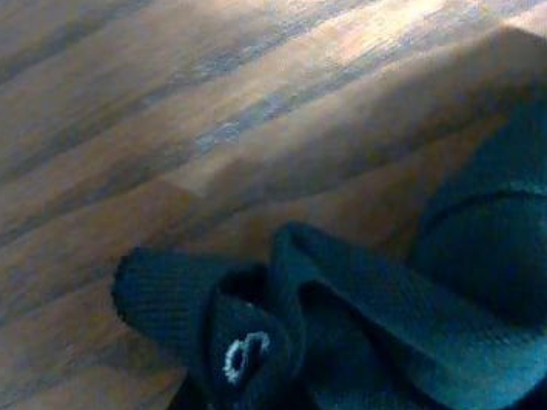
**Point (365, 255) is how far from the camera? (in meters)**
0.088 m

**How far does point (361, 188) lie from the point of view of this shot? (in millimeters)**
100 mm

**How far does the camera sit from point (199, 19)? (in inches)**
3.5 in

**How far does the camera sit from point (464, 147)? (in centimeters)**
10.4 cm

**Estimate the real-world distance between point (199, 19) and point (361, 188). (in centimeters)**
4.4 cm

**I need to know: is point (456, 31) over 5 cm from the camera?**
yes

